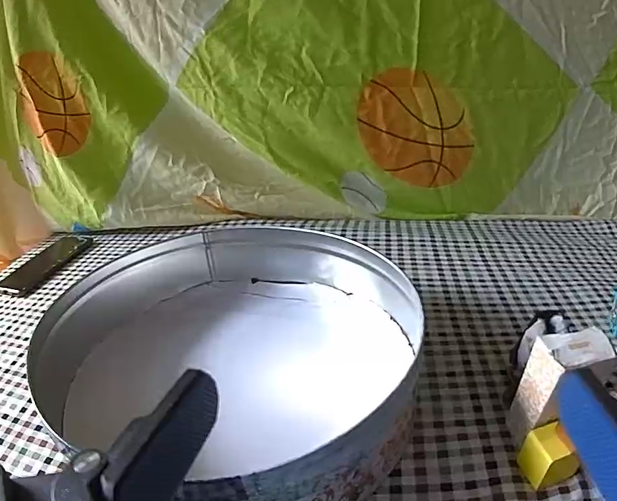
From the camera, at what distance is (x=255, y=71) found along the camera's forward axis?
475 mm

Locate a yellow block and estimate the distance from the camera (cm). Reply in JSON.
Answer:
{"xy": [546, 458], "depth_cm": 16.8}

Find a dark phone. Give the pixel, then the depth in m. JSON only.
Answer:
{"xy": [40, 266], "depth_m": 0.477}

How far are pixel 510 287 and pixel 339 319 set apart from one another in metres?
0.189

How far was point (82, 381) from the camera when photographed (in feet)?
0.916

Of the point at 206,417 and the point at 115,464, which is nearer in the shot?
the point at 115,464

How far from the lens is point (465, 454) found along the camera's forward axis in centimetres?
20.9

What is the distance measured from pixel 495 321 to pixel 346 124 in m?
0.302

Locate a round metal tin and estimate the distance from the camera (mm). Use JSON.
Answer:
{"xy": [61, 334], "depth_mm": 274}

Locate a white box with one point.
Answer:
[560,368]

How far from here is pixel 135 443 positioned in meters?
0.078

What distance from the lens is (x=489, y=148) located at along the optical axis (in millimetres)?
499

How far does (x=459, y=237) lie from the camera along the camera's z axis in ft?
1.653

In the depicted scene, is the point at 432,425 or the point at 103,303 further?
the point at 103,303

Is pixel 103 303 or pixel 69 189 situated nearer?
pixel 103 303

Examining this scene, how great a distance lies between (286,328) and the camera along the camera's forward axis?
1.103 feet

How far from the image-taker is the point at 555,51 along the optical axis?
42.8cm

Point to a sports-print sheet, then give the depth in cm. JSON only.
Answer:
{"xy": [371, 30], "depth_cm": 44.2}

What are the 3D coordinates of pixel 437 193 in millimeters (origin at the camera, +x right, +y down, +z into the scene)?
(175, -79, 541)

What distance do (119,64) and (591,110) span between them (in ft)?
2.169

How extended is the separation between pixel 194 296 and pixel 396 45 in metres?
0.364

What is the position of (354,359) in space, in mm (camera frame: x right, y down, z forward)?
(32, 79, 291)
